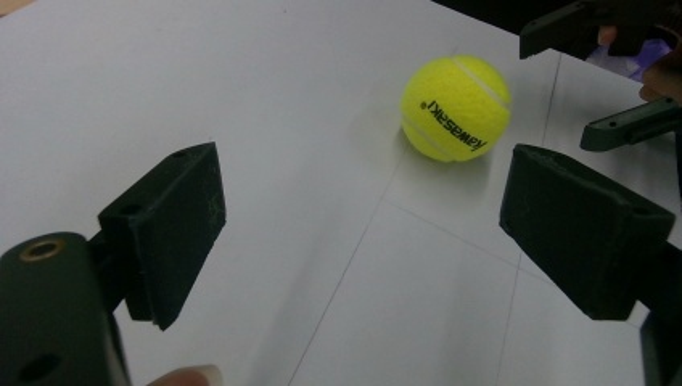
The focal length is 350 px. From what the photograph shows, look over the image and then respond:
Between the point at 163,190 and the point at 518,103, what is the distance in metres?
0.300

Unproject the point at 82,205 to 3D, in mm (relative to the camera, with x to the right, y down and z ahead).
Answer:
(-138, 6, 185)

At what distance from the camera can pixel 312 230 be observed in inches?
7.89

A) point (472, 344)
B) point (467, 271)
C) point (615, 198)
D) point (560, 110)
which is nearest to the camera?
point (615, 198)

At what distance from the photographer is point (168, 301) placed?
0.073 metres

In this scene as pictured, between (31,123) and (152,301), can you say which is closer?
(152,301)

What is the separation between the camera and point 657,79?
0.242m

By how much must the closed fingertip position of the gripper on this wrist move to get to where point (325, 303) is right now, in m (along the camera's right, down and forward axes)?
(-0.012, 0.061, 0.072)

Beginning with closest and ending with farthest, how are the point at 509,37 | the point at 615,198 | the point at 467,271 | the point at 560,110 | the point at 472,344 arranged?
the point at 615,198, the point at 472,344, the point at 467,271, the point at 560,110, the point at 509,37

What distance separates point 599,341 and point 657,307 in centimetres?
16.9

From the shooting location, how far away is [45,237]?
6.8 centimetres

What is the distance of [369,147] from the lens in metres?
0.241

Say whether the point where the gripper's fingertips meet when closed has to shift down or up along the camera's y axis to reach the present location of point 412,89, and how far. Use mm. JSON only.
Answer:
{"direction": "up", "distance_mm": 59}

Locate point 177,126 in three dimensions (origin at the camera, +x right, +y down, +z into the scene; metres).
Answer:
(-0.104, -0.043, 0.222)

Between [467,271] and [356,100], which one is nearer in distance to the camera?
[467,271]

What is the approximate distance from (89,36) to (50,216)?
0.486ft

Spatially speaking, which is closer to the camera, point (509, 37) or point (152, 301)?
point (152, 301)

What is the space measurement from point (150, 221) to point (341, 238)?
0.141m

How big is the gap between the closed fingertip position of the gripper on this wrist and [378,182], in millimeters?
120

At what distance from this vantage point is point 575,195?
75 mm

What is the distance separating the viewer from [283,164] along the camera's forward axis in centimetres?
22.1

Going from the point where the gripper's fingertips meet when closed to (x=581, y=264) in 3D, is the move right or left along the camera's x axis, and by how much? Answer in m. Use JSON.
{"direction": "right", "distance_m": 0.047}

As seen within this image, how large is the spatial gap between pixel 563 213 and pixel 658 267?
0.062 feet

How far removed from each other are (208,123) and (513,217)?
196mm

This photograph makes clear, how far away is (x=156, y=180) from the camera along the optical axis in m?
0.077

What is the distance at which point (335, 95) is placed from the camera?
0.858ft

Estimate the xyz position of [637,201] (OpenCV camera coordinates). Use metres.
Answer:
(0.057, 0.002, 0.066)
